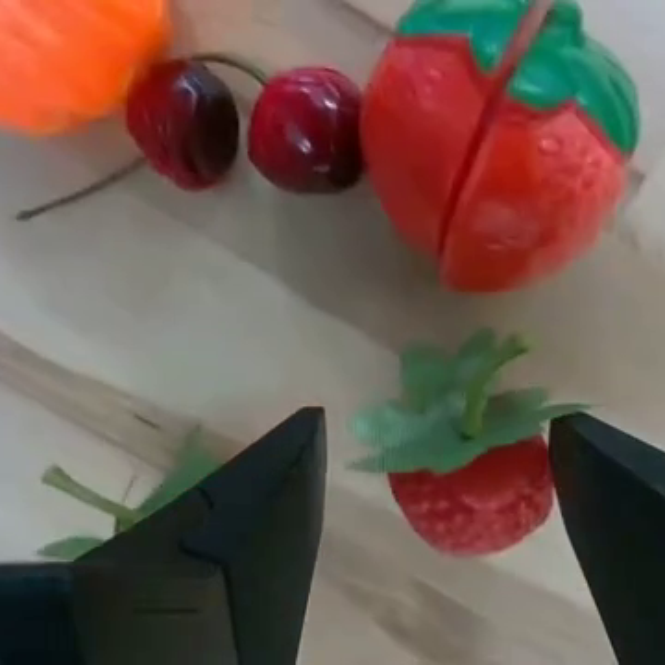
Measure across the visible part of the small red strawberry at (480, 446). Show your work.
Real size ≈ 4.1 cm
Opposite edges: (403, 369), (548, 514)
Apparent size = sqrt((548 - 403)^2 + (514 - 369)^2) = 205 px
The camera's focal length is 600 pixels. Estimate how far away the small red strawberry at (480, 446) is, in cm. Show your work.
Depth = focal length * real size / apparent size = 600 * 4.1 / 205 = 12.0 cm
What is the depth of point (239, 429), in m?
0.138
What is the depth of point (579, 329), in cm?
12.7
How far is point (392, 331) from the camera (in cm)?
13.0
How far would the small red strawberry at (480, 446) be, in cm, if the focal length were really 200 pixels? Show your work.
Depth = focal length * real size / apparent size = 200 * 4.1 / 205 = 4.0 cm
